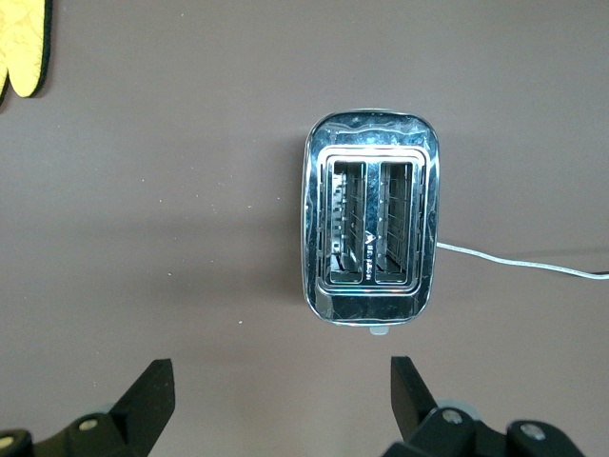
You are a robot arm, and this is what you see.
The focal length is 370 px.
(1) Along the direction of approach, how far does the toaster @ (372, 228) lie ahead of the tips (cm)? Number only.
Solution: 26.1
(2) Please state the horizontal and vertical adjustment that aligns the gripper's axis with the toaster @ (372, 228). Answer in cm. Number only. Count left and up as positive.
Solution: (-8.8, 3.1)
